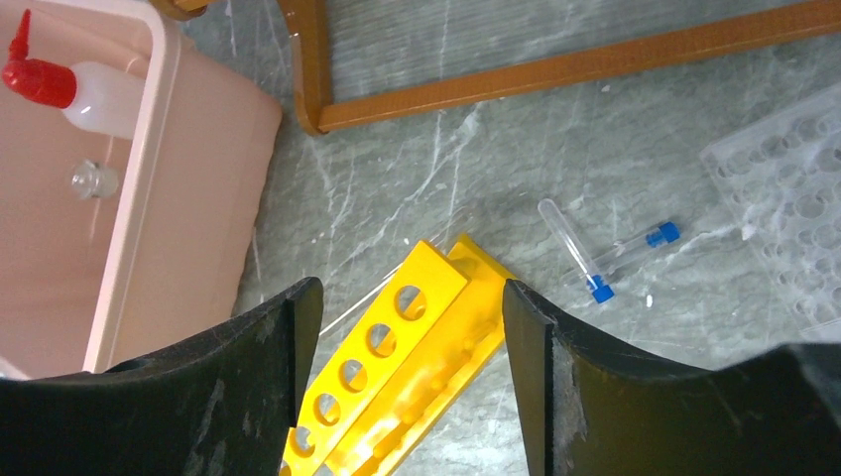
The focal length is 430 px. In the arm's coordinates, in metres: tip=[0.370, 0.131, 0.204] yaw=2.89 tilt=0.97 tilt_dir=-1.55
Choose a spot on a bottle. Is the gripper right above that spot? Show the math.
Bottle: at (69, 83)
Spot straight below the gripper: (515, 271)
Error right in the picture ≈ -0.330 m
Error up in the picture ≈ 0.150 m
Picture right, in the arm's axes = (cos(yaw), sin(yaw)) = (cos(2.89), sin(2.89)) = (-0.969, 0.249)
Picture up, in the arm's axes = (-sin(yaw), cos(yaw)) = (-0.249, -0.969)
Move = error right * picture right + error up * picture up = -0.330 * (-0.969, 0.249) + 0.150 * (-0.249, -0.969) = (0.282, -0.228) m
Target = tip + move = (0.370, 0.131) + (0.282, -0.228) = (0.652, -0.097) m
Distance to move = sqrt(0.282^2 + (-0.228)^2) = 0.363 m
Lined up (within 0.02 m)? 0.363 >= 0.02, so no
